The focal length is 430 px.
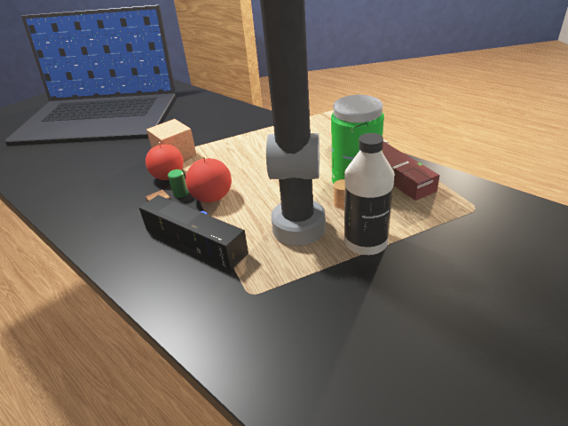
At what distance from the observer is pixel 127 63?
44.02 inches

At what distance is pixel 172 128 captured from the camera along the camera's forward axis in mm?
865

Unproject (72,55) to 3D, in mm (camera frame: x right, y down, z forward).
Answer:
(-545, -405, 1114)

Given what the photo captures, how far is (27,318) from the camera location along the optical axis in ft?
4.981

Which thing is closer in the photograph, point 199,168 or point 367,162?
point 367,162

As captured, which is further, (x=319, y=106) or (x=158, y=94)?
(x=319, y=106)

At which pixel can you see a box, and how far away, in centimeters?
[173,138], 84.2 centimeters

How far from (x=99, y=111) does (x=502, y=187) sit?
930 mm

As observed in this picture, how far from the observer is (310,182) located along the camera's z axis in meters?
0.608

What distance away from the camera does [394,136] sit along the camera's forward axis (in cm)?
237.9

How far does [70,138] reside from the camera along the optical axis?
98.1cm

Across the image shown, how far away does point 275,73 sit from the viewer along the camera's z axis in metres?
0.500

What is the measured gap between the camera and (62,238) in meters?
0.705

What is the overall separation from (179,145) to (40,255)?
4.149 feet

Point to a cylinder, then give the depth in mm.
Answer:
[177, 184], 754 mm

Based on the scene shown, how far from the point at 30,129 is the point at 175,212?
61.2 cm

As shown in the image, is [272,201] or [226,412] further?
[272,201]

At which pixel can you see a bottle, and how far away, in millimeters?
(368,198), 560 millimeters

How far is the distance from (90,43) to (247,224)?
740 mm

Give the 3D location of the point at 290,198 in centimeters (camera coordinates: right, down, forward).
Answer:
(0.9, -2.1, 61.3)
